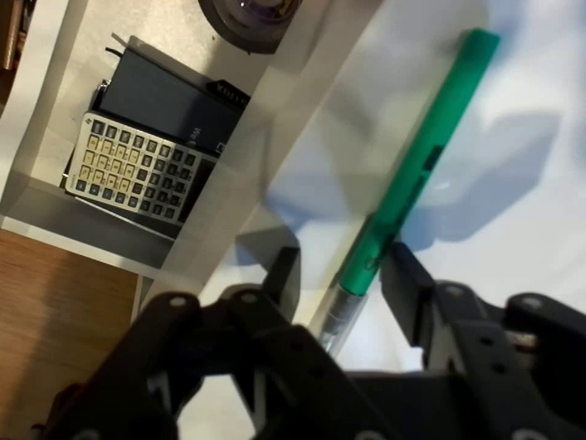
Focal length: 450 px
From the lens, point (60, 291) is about 101.6 cm away.
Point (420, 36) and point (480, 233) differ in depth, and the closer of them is point (420, 36).
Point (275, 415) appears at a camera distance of 8.7 cm.
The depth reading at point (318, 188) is 15.1 cm.
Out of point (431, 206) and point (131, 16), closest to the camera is point (431, 206).
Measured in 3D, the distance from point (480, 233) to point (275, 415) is 11.8 cm.
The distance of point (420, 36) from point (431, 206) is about 5.8 cm.
